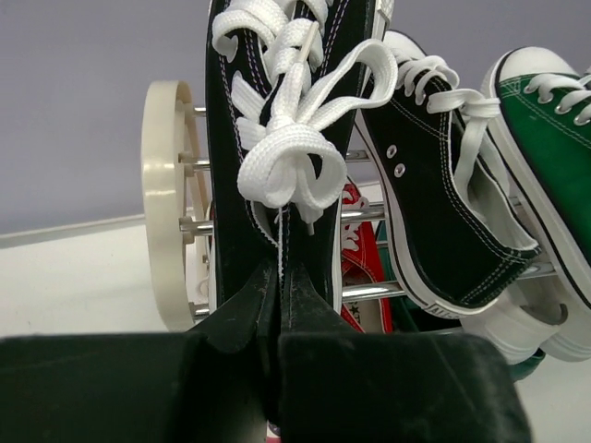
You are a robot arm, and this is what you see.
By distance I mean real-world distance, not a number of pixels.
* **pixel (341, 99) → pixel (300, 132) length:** 3 cm
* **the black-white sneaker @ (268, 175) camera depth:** 11 cm
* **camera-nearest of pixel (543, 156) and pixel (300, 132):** pixel (300, 132)
